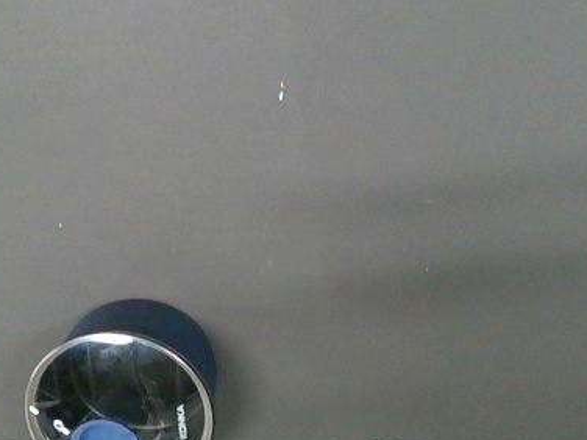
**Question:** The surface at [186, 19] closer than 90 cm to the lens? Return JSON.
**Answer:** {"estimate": true}

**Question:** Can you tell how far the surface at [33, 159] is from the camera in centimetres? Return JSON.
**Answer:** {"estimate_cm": 53.9}

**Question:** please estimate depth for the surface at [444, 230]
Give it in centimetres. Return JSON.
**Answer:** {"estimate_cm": 57.2}

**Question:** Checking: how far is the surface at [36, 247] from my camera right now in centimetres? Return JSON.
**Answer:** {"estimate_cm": 56.4}

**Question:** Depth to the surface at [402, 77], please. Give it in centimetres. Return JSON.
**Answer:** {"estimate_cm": 53.1}

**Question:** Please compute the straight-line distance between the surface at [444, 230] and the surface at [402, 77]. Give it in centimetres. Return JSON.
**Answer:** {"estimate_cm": 14.4}

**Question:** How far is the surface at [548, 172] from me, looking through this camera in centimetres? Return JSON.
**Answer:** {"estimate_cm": 55.9}

